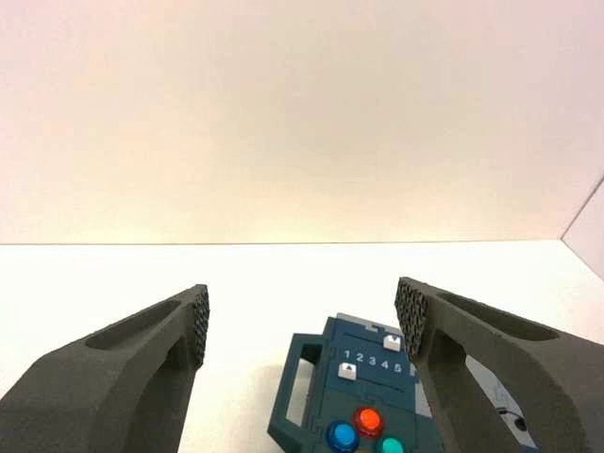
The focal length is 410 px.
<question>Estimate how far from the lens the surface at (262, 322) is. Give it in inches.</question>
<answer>About 23.4 inches</answer>
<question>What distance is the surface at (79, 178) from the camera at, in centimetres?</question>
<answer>About 57.5 centimetres</answer>
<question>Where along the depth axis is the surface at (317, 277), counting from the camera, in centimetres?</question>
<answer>About 68.6 centimetres</answer>
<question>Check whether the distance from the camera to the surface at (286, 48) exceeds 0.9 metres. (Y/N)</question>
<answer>N</answer>
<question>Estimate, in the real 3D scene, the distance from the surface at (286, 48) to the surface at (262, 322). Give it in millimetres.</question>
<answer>About 378 millimetres</answer>
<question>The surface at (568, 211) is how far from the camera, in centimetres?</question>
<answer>About 86.1 centimetres</answer>
